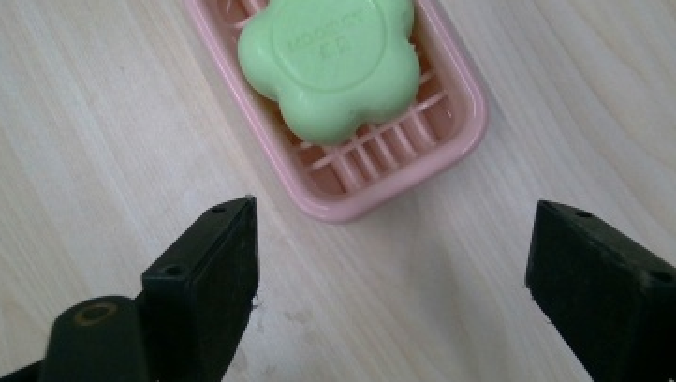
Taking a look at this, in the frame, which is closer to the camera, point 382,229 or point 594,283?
point 594,283

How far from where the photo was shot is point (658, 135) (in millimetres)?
175

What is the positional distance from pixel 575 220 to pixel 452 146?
0.236 feet

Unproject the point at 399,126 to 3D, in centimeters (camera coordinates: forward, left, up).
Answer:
(17.1, -2.6, 2.7)

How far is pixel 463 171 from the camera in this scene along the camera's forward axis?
18.1 cm

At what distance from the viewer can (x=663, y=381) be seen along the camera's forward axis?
0.066 m

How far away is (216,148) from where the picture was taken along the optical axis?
0.188 metres

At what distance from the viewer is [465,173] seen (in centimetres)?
18.1

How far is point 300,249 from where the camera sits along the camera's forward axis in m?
0.185

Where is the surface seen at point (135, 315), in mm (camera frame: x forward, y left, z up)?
(65, 32, -20)

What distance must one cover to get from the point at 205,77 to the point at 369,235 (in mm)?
104

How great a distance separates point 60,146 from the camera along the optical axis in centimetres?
19.4

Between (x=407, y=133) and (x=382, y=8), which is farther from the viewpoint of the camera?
(x=407, y=133)

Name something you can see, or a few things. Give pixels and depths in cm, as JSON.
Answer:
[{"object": "pink slatted plastic soap dish", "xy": [444, 145], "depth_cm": 15.3}]

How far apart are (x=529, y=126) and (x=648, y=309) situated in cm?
13.1

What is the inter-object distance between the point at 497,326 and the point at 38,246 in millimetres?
214

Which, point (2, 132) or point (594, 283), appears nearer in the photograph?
point (594, 283)

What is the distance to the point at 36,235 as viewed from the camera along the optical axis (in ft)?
0.634
